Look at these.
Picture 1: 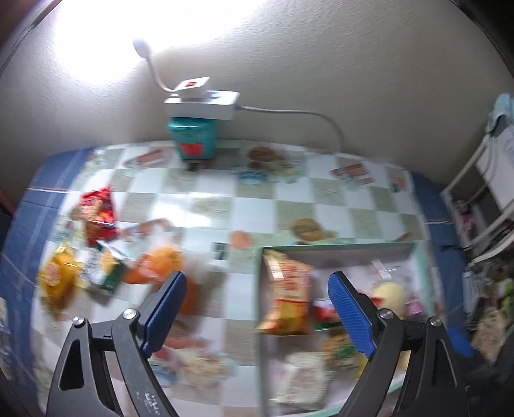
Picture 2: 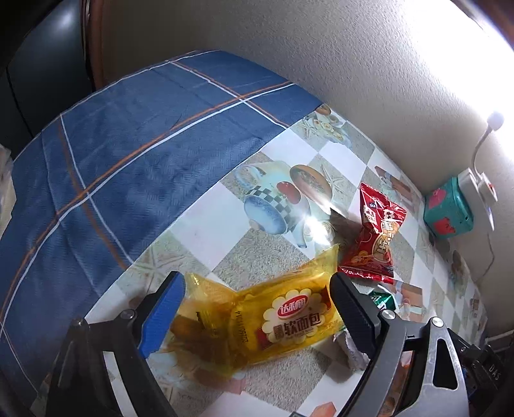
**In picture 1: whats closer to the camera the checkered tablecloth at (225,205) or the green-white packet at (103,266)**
the green-white packet

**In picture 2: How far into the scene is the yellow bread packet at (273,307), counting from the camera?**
0.105 m

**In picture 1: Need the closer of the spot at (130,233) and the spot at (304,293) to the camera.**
the spot at (304,293)

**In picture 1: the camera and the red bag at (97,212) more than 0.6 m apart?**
no

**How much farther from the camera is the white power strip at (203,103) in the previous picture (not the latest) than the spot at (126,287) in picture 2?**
0.137 m

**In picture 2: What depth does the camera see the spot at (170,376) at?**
0.100 m

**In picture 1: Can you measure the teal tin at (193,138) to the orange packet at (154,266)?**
0.217 m

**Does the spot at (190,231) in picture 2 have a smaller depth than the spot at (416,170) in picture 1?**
yes

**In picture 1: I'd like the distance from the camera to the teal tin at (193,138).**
0.301 m

